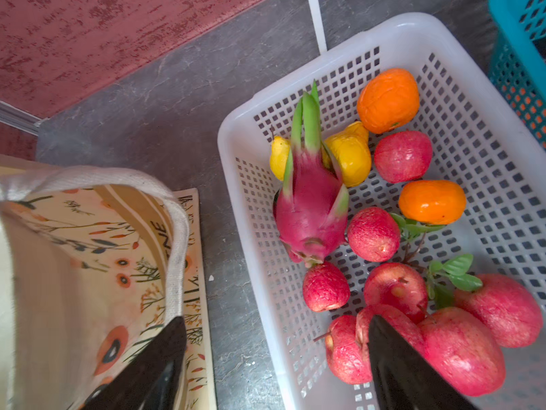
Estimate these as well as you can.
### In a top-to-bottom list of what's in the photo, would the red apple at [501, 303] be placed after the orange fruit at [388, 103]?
Yes

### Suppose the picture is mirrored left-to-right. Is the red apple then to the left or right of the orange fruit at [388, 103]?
Left

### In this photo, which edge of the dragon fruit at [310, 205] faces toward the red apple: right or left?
Right

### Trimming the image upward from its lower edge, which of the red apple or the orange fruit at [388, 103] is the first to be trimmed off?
The red apple

